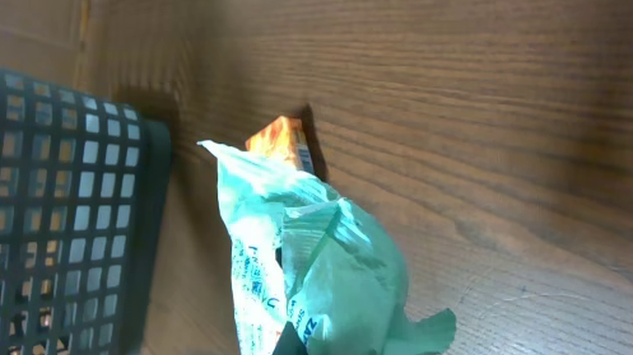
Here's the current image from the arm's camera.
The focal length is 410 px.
viewer distance to the spot at pixel <317, 27>	36cm.
range to the spot at pixel <14, 122>	38cm.
the spot at pixel <334, 322> camera distance	7cm.
